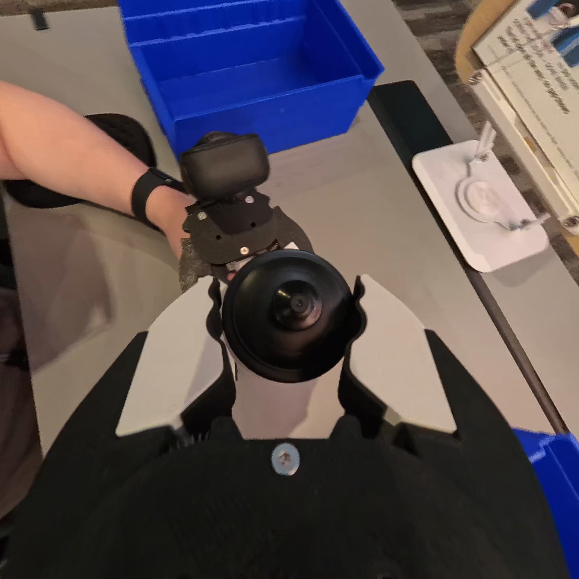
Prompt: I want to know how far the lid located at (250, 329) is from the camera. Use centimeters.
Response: 10.6

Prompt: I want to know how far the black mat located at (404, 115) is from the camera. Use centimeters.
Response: 44.4

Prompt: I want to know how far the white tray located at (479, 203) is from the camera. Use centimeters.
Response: 39.7

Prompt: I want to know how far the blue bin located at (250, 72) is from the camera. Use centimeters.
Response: 42.4

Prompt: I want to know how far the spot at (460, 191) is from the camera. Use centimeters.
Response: 40.2

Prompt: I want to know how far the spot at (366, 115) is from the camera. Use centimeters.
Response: 43.3

